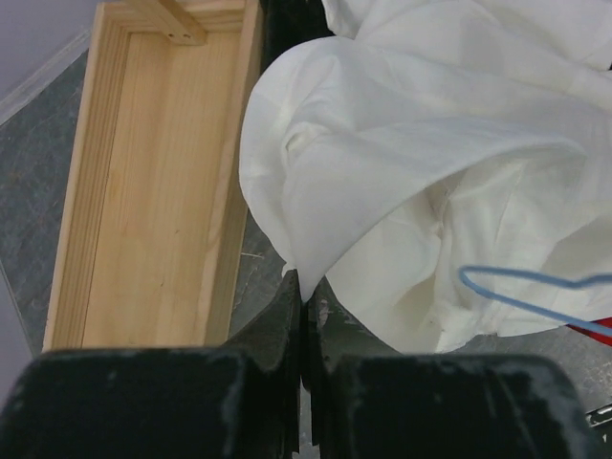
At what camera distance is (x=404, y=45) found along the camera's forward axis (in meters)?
0.32

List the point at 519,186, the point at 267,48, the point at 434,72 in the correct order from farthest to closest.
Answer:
1. the point at 267,48
2. the point at 434,72
3. the point at 519,186

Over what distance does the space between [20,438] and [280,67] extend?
206 millimetres

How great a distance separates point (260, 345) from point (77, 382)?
48 millimetres

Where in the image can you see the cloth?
[421,163]

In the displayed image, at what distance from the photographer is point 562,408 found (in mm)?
31

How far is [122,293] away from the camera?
0.50 metres

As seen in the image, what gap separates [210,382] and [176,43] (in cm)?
55.2

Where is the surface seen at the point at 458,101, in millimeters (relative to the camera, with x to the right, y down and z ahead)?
(105, -91, 266)

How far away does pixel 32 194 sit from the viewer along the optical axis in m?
0.57

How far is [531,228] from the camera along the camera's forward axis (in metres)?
0.25

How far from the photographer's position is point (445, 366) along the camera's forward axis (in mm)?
33

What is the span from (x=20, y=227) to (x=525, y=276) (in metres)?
0.69

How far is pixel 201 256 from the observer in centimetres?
46.9

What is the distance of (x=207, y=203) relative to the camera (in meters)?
0.47

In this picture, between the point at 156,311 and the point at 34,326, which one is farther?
the point at 34,326

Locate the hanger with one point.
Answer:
(526, 277)

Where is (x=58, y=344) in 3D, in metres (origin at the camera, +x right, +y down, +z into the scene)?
(-0.335, 0.153, 0.489)

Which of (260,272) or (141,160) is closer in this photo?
(260,272)
